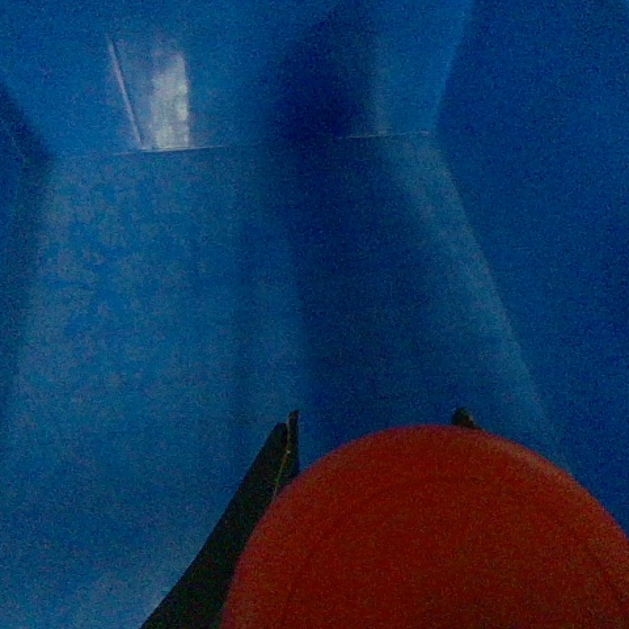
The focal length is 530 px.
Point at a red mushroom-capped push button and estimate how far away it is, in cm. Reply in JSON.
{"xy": [443, 531], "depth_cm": 6.5}
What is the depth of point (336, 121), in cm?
39.7
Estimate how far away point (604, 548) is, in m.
0.064
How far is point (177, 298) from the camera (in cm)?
33.4
